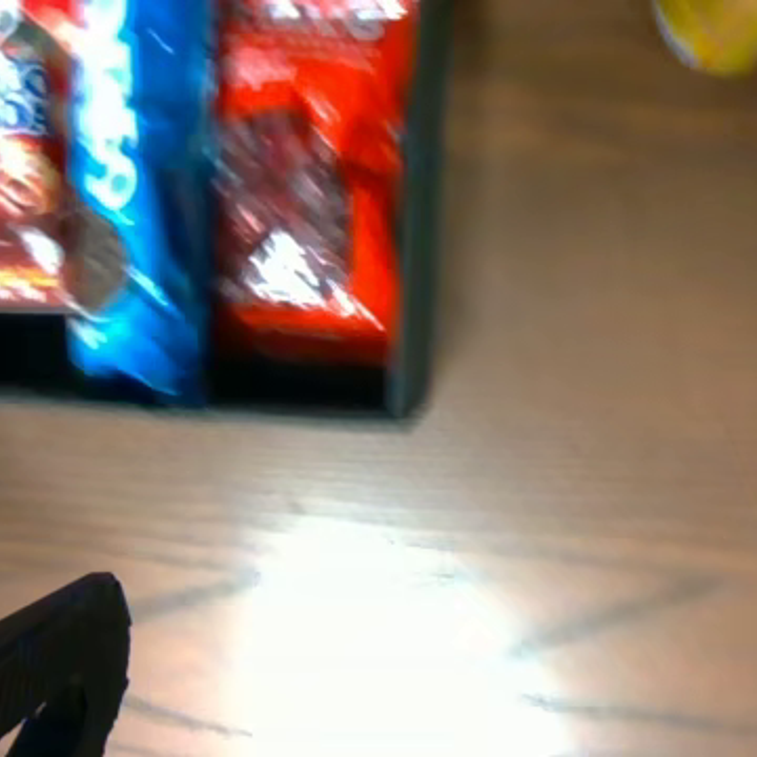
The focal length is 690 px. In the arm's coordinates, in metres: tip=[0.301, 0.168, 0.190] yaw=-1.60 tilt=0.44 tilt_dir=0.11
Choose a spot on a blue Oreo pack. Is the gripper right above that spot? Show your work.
Blue Oreo pack: pixel (144, 45)
Going straight down, the gripper lands at: (479, 459)
Gap right in the image ≈ -0.108 m
Gap up in the image ≈ 0.143 m
Image right, in the arm's axes = (cos(yaw), sin(yaw)) = (cos(-1.60), sin(-1.60)) = (-0.029, -1.000)
Image up, in the arm's axes = (-sin(yaw), cos(yaw)) = (1.000, -0.029)
Move = gap right * image right + gap up * image up = -0.108 * (-0.029, -1.000) + 0.143 * (1.000, -0.029) = (0.146, 0.104) m
Goal = tip + move = (0.301, 0.168) + (0.146, 0.104) = (0.447, 0.272) m
Distance to move = sqrt(0.146^2 + 0.104^2) = 0.179 m
Lined up (within 0.02 m)? 0.179 >= 0.02, so no
